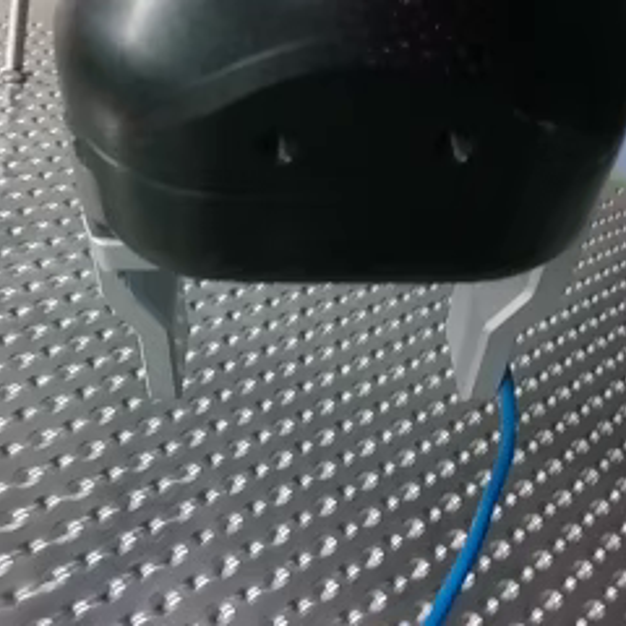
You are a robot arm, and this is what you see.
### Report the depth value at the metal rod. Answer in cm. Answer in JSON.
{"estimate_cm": 53.4}

